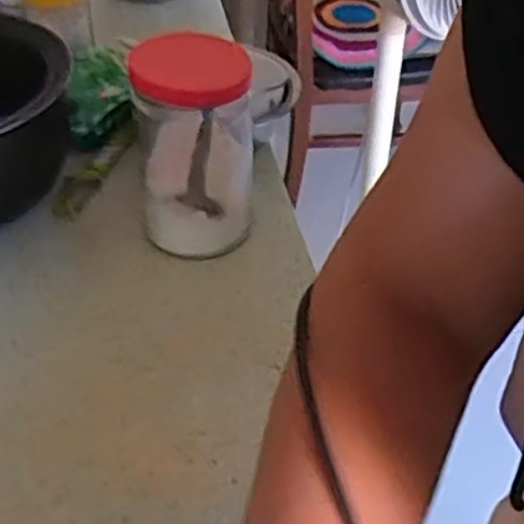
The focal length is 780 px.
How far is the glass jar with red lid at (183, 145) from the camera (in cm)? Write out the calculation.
Edges: (190, 31), (190, 259)
True span ≈ 19.6 cm
Span in the image = 259 - 31 = 228 px
Depth = focal length × true span / span in the image = 780 × 19.6 / 228 = 67.1 cm
